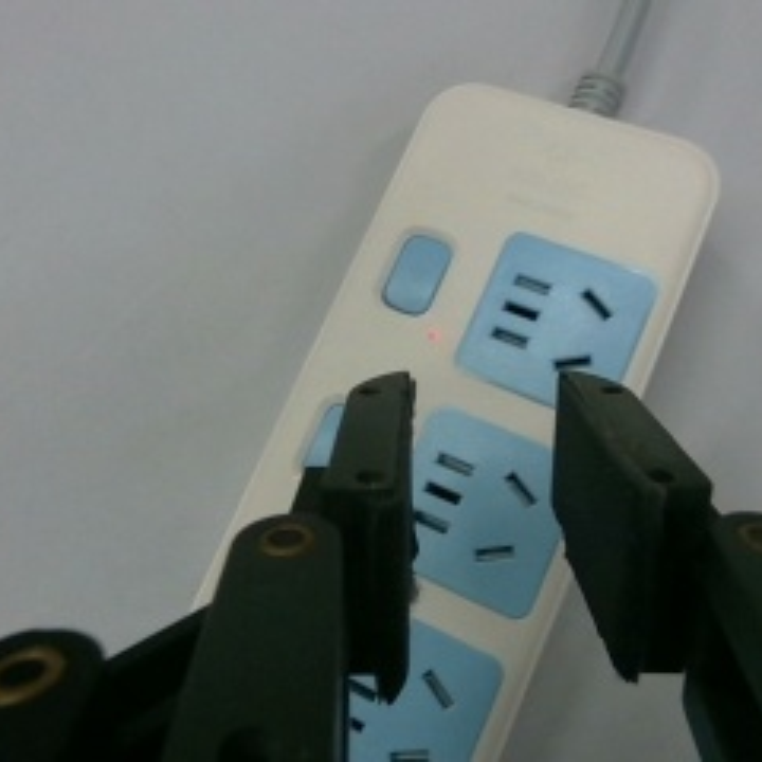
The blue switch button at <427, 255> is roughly 12mm across.
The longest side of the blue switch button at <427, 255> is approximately 18mm.
